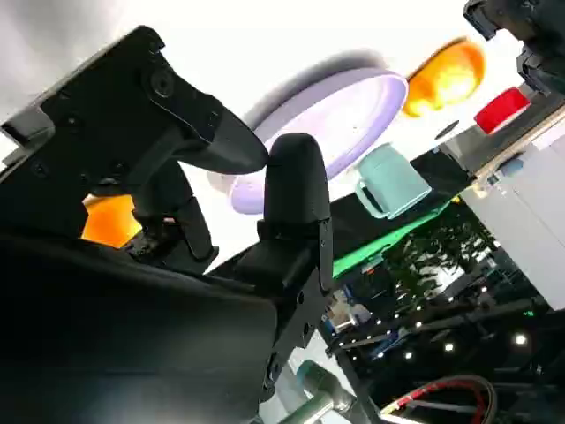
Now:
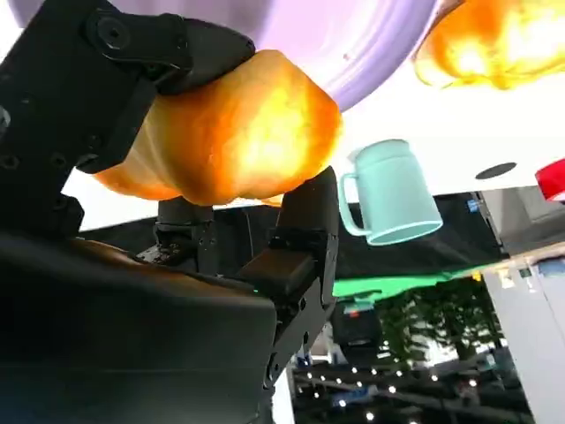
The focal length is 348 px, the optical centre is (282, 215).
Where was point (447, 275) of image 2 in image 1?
[435, 211]
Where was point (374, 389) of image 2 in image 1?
[403, 331]
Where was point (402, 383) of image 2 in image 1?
[424, 316]
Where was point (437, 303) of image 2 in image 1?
[429, 233]
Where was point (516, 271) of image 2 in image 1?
[485, 182]
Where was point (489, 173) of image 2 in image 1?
[443, 133]
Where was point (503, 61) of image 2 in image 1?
[442, 104]
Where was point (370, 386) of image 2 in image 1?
[399, 329]
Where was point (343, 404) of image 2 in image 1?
[381, 354]
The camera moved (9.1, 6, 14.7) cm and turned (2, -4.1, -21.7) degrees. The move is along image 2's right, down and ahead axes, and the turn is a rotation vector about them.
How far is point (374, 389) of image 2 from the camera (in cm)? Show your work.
In image 1: (403, 331)
Lens distortion: small
With the camera's turn undone = (403, 331) rotated by (-2, 4.1, 21.7) degrees = (377, 390)
Disparity in x = 377 - 374 = 3 px, too small to triangulate
Estimated depth ≈ 404.1 cm
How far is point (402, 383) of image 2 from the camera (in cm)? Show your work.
In image 1: (424, 316)
Lens distortion: small
With the camera's turn undone = (424, 316) rotated by (-2, 4.1, 21.7) degrees = (403, 384)
Disparity in x = 403 - 402 = 1 px, too small to triangulate
Estimated depth ≈ 409.8 cm
